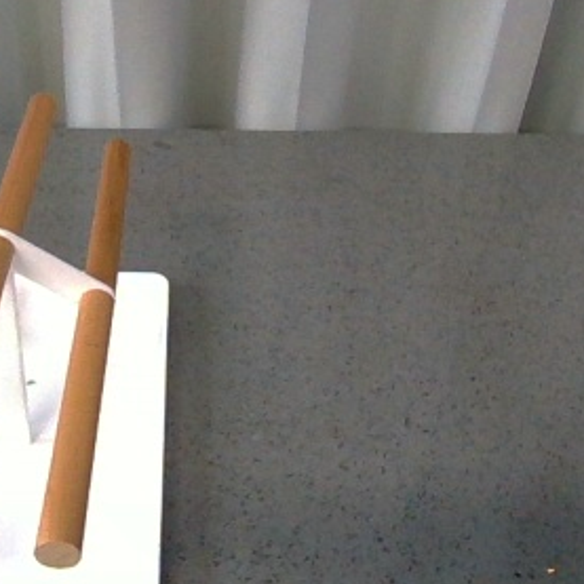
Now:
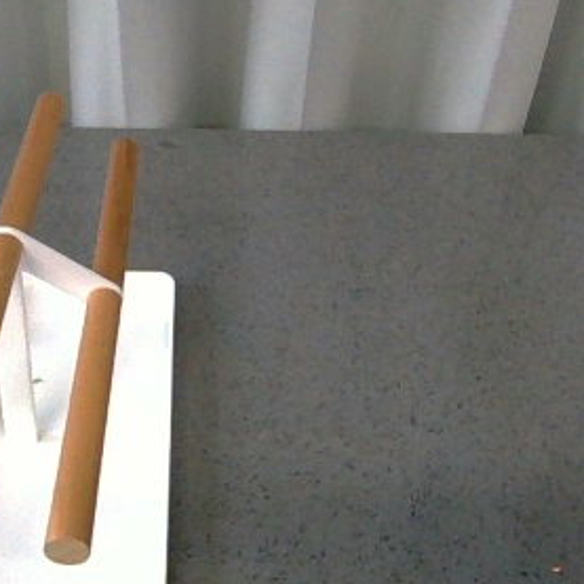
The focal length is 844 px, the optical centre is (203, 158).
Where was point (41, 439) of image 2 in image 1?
[33, 441]
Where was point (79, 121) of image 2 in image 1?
[73, 121]
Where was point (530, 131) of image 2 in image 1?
[525, 131]
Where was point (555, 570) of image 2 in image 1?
[549, 571]
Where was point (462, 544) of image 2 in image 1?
[456, 546]
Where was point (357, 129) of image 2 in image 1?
[352, 129]
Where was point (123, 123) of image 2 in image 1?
[117, 123]
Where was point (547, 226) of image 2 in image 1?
[542, 226]
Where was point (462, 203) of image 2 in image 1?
[457, 203]
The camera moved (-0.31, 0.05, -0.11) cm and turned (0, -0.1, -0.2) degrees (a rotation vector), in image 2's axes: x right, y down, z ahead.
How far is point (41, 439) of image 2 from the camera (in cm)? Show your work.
Same point in image 1: (33, 441)
Lens distortion: small
Without the rotation = (33, 441) rotated by (0, 0.1, 0.2) degrees = (34, 440)
Disparity in x = 34 - 41 = -7 px, too small to triangulate
Depth by eye ≈ 42.7 cm
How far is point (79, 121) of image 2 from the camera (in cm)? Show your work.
Same point in image 1: (73, 121)
Lens distortion: small
Without the rotation = (73, 121) rotated by (0, 0.1, 0.2) degrees = (75, 121)
Disparity in x = 75 - 79 = -4 px, too small to triangulate
Depth by eye ≈ 70.7 cm
